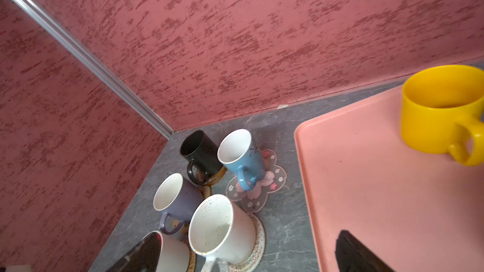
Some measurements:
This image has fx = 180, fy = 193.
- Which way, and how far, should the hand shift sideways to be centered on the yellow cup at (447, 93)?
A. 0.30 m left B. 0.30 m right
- B
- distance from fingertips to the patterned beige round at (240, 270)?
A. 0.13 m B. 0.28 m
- B
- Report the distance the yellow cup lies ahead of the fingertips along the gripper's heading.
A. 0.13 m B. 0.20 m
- B
